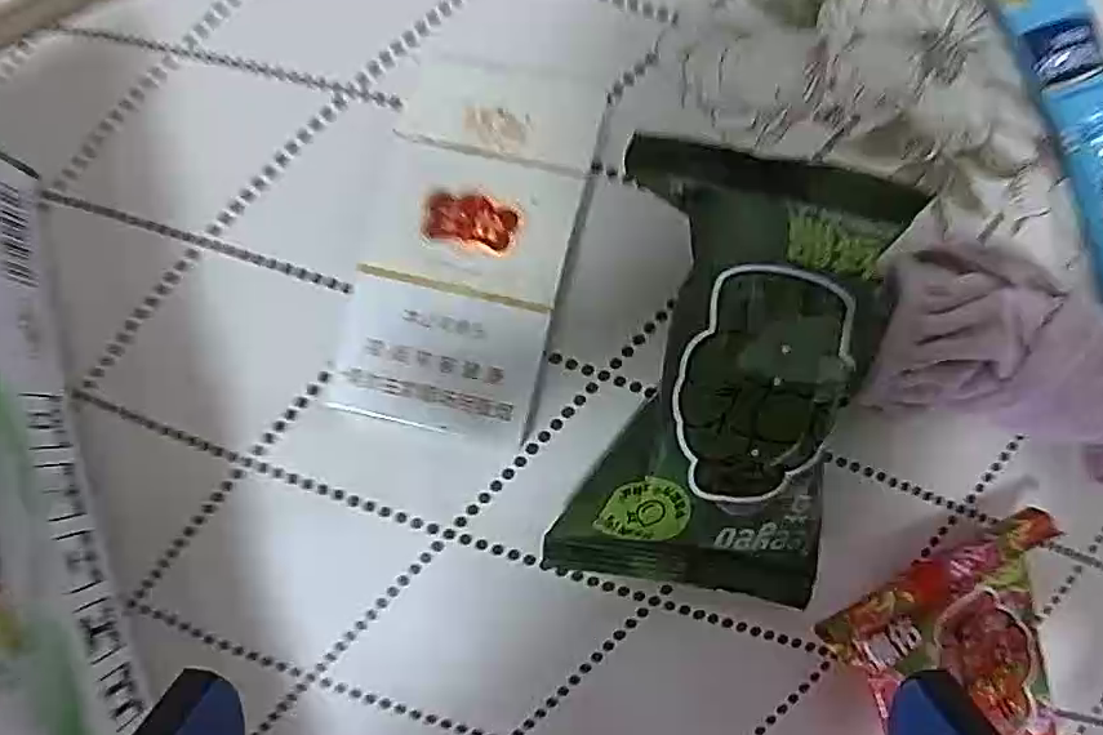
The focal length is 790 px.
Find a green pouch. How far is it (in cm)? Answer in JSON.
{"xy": [750, 378], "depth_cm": 17.5}
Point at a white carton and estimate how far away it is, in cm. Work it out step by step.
Pixel: (471, 245)
Edges: (370, 220), (563, 268)
Span in the image = sqrt((563 - 370)^2 + (268 - 220)^2) = 199 px
Actual span ≈ 5.6 cm
Distance = focal length * actual span / span in the image = 790 * 5.6 / 199 = 22.2 cm
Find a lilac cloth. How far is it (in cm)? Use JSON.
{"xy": [1005, 339], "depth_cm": 17.9}
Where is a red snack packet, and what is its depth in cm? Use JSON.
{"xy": [966, 637], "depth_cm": 20.5}
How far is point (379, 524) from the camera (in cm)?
21.6
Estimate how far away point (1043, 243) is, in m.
0.224
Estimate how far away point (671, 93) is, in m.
0.215
